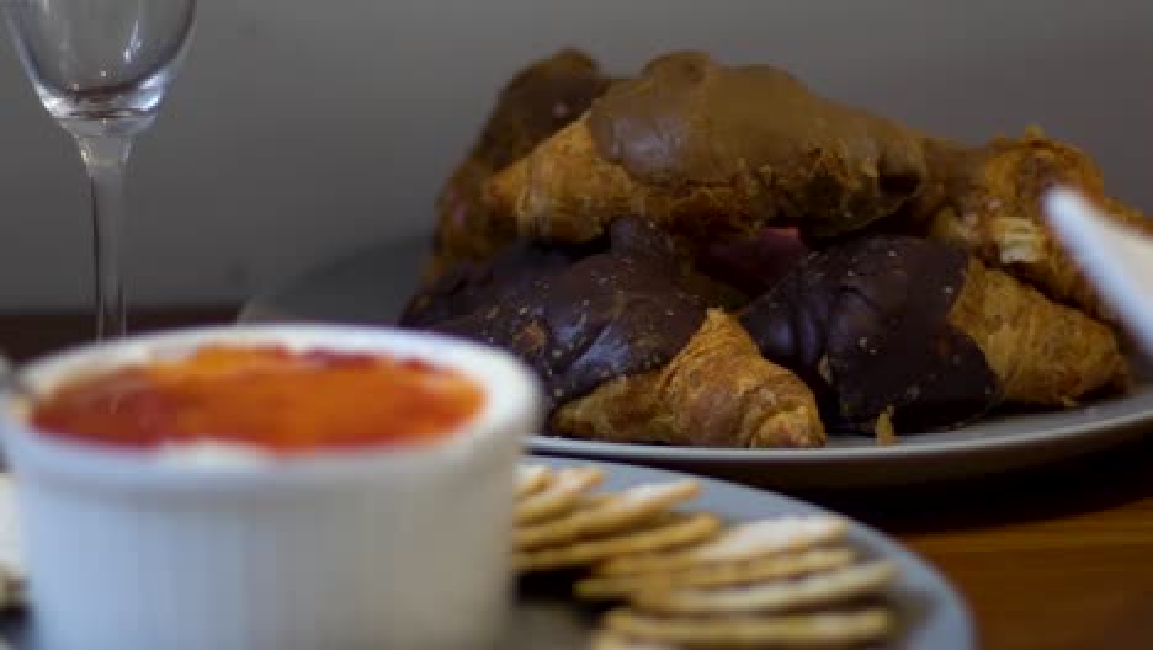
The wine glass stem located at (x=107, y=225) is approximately 8 mm in width.
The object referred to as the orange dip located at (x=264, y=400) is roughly 87 mm long.
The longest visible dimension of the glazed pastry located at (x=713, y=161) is 112 mm.
